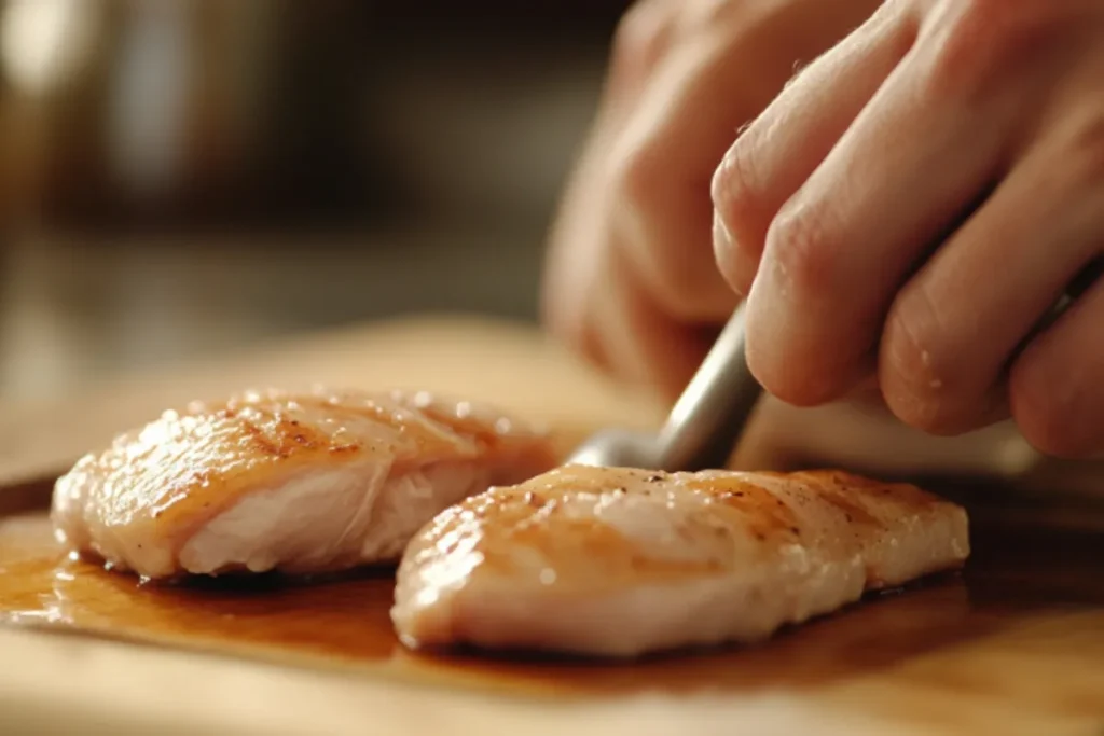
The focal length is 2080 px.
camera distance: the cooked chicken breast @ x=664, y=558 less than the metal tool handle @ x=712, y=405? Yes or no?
Yes
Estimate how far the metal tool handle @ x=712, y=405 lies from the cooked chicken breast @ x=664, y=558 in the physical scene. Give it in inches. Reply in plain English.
The cooked chicken breast @ x=664, y=558 and the metal tool handle @ x=712, y=405 are 4.6 in apart.
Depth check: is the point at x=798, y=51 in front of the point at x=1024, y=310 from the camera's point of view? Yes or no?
No
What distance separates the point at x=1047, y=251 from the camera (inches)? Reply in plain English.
Relative to the camera, the point at x=1047, y=251 sits at a depth of 17.3 in.
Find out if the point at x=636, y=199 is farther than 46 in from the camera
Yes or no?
No
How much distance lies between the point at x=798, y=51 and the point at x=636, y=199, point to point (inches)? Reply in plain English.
The straight-line distance between the point at x=798, y=51 and the point at x=636, y=199 is 2.8 in.
